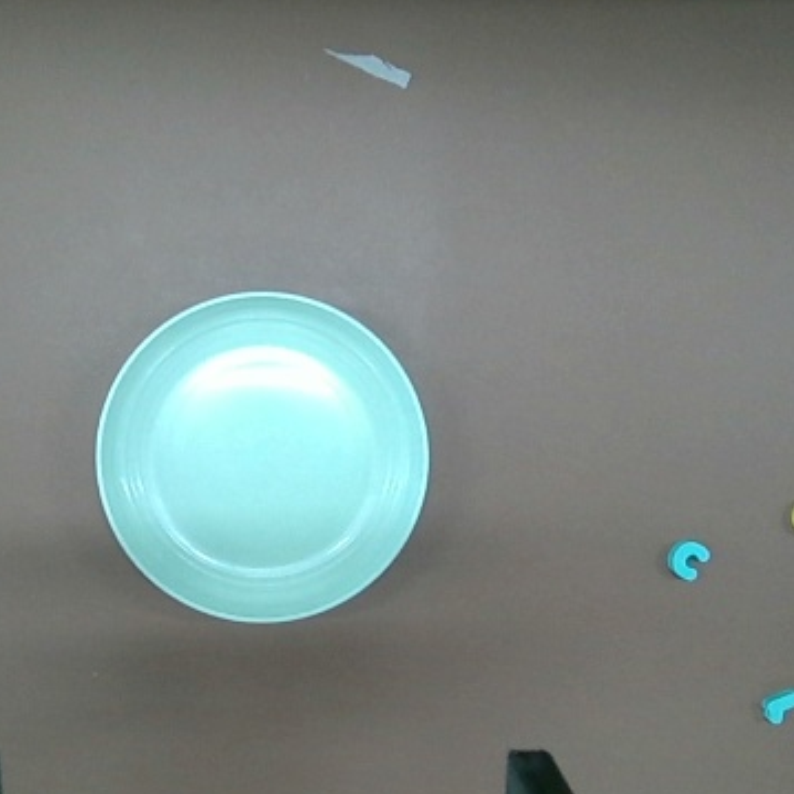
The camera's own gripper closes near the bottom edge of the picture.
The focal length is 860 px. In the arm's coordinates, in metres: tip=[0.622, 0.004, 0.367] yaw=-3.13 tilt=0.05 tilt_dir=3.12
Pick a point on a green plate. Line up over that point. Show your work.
Green plate: pixel (262, 458)
Where the gripper would land: (264, 493)
Error right in the image ≈ -0.002 m
Error up in the image ≈ 0.022 m
Image right, in the arm's axes = (cos(yaw), sin(yaw)) = (cos(-3.13), sin(-3.13)) = (-1.000, -0.012)
Image up, in the arm's axes = (-sin(yaw), cos(yaw)) = (0.012, -1.000)
Move = error right × image right + error up × image up = -0.002 × (-1.000, -0.012) + 0.022 × (0.012, -1.000) = (0.002, -0.022) m
New position = tip + move = (0.622, 0.004) + (0.002, -0.022) = (0.624, -0.018) m
Distance to move = √(0.002² + (-0.022)²) = 0.022 m
Lined up already (within 0.02 m)? 0.022 ≥ 0.02, so no
